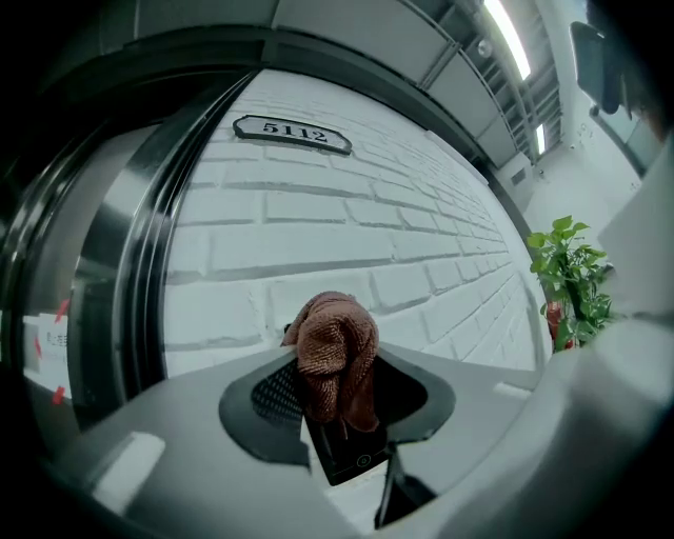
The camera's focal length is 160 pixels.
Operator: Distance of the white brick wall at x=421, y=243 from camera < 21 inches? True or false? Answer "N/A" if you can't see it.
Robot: True
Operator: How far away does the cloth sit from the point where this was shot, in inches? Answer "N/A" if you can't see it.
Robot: 3.2
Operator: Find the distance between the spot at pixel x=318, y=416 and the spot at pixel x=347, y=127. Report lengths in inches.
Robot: 24.7
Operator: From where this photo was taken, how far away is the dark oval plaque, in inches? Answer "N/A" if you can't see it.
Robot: 10.3
